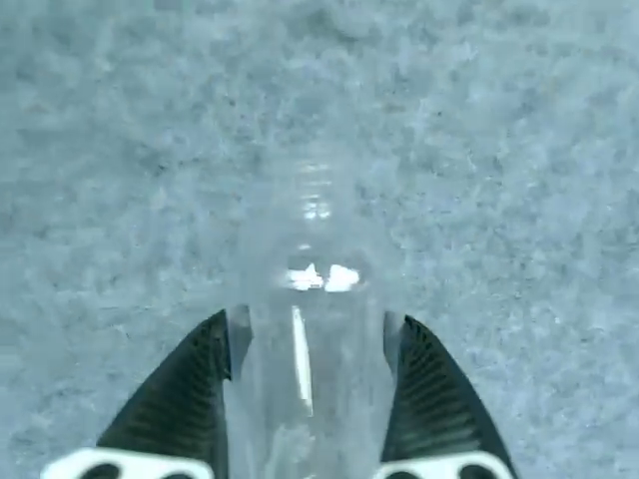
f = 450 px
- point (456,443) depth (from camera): 8 cm
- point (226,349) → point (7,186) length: 8 cm
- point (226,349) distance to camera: 11 cm
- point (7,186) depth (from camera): 13 cm
